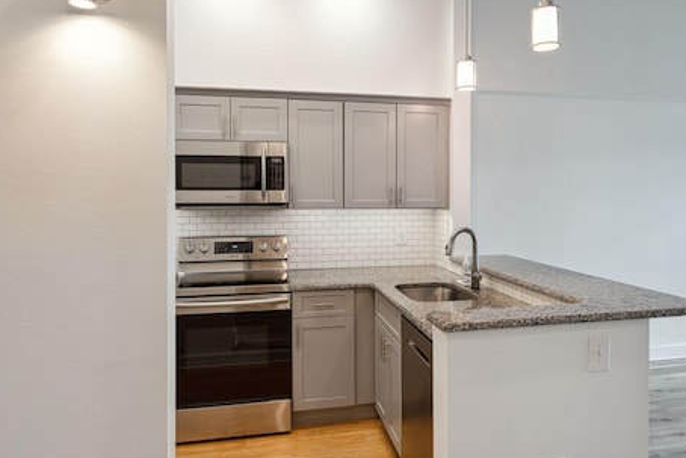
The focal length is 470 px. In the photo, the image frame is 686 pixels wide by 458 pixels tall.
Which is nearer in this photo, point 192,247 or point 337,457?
point 337,457

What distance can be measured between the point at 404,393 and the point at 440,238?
1.56 metres

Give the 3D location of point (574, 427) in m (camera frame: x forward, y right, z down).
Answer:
(1.96, 0.97, 0.83)

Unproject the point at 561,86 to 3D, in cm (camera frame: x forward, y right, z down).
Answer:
(386, 186, -121)

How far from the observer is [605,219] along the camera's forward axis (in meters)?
4.09

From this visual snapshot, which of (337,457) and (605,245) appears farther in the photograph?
(605,245)

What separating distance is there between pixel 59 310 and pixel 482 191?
316cm

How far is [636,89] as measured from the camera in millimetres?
3960

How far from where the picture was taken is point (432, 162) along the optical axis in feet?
11.8

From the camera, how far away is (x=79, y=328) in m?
1.63

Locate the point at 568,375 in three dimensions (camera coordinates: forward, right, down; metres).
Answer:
(1.95, 0.94, 0.61)

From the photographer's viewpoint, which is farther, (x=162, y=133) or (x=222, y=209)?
(x=222, y=209)

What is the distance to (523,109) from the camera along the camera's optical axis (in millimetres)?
3884

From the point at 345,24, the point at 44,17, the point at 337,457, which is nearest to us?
the point at 44,17

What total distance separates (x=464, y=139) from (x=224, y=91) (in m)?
1.77

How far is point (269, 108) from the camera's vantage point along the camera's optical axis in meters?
3.39

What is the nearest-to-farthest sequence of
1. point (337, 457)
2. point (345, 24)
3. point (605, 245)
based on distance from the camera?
point (337, 457), point (345, 24), point (605, 245)

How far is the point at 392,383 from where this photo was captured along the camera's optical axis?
111 inches

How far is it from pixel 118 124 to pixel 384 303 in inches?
74.7

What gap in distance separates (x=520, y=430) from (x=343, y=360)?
1.50 m

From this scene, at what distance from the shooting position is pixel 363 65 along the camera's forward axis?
348 centimetres

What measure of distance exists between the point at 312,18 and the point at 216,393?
2.66m

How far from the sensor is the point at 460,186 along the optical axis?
348 centimetres
